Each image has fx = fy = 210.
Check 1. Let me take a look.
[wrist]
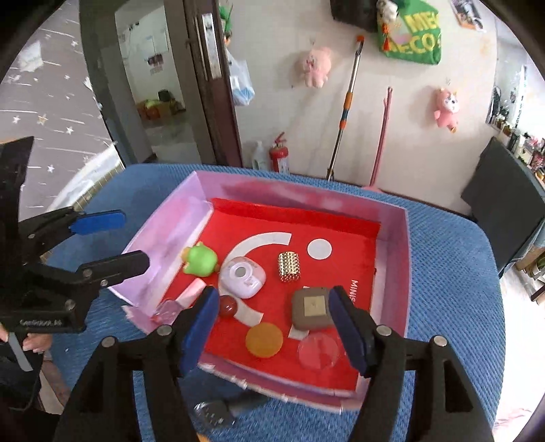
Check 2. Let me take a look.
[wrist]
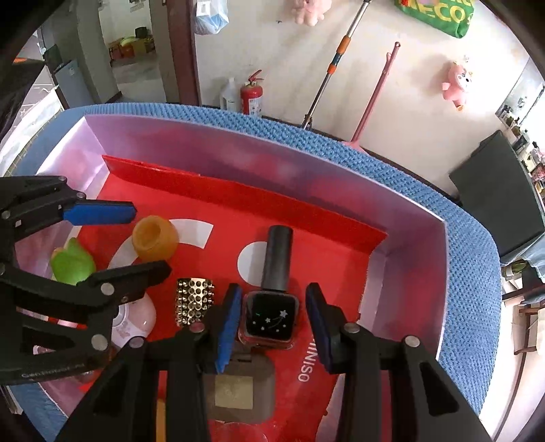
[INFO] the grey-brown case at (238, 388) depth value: 9.5 cm
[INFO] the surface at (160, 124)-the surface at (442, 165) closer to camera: the surface at (160, 124)
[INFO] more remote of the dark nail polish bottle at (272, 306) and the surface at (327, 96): the surface at (327, 96)
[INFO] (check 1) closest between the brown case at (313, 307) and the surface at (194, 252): the brown case at (313, 307)
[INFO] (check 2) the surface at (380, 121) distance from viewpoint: 91.3 cm
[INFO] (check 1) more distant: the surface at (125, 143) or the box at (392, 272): the surface at (125, 143)
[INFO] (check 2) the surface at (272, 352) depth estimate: 12.1 cm
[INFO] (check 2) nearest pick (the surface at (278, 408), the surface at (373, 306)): the surface at (278, 408)
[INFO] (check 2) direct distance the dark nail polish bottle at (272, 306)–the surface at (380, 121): 120.2 cm
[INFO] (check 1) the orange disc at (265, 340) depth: 19.2 cm
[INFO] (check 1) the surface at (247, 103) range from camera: 74.8 cm
